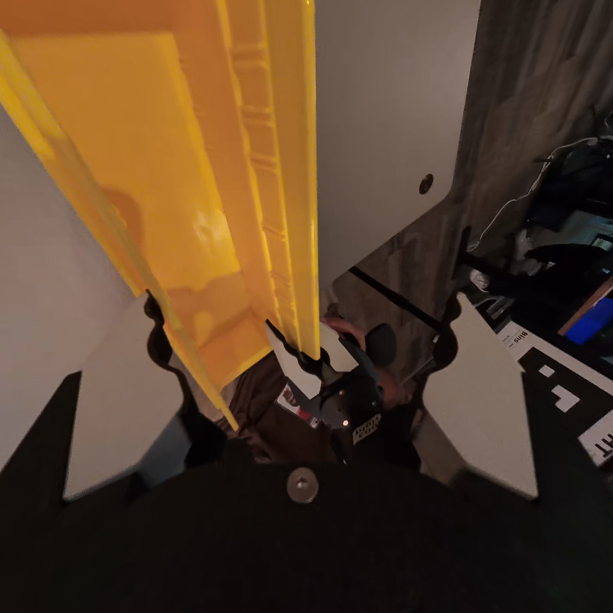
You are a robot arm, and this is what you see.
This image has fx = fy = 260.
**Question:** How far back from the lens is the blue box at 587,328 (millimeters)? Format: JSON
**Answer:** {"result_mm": 1663}

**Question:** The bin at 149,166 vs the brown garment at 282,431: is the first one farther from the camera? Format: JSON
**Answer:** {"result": false}

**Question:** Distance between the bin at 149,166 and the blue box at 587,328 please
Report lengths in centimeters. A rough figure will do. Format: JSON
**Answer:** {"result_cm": 244}

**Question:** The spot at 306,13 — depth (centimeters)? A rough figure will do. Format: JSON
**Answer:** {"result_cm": 10}

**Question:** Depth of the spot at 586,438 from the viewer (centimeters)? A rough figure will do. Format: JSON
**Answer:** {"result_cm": 48}

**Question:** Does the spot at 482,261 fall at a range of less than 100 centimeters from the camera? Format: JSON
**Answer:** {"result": false}

